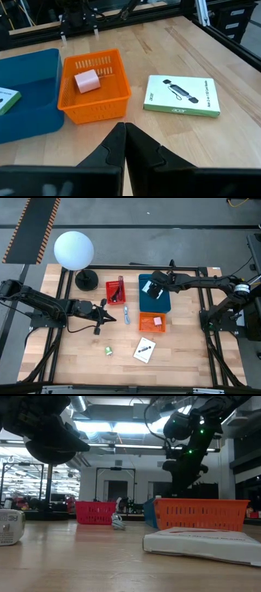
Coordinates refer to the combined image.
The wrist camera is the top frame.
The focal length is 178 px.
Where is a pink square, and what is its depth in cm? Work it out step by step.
Pixel: (88, 81)
Endpoints: (76, 84), (98, 77)
Size in the image = √((98 - 76)² + (84 - 77)²) = 23 px
Physical size ≈ 4.5 cm
Depth = focal length × physical size / size in the image = 178 × 4.5 / 23 = 34.8 cm
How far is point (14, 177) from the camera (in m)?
0.036
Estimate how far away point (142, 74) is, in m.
0.388
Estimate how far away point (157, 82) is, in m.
0.339
